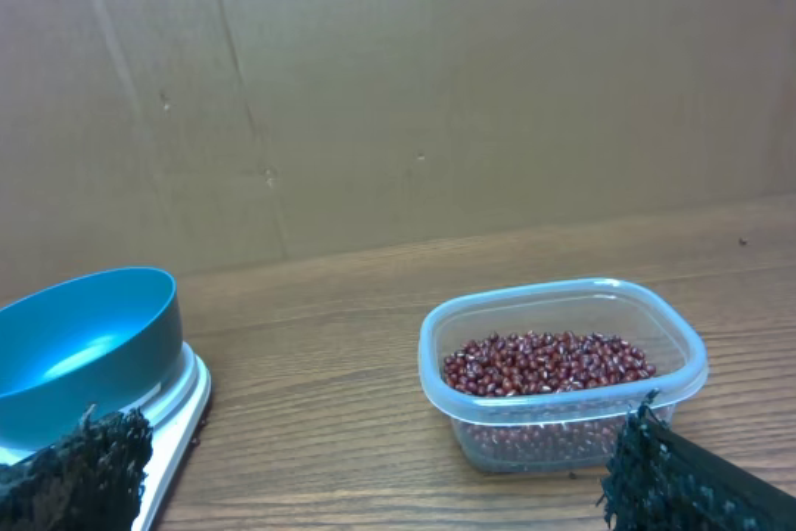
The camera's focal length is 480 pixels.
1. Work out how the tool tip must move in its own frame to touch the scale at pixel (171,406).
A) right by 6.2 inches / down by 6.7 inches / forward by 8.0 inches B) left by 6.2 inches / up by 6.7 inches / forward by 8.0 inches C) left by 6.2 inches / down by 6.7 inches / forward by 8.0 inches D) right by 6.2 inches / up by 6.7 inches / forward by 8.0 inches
C)
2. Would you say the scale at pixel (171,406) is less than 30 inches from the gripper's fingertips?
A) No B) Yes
B)
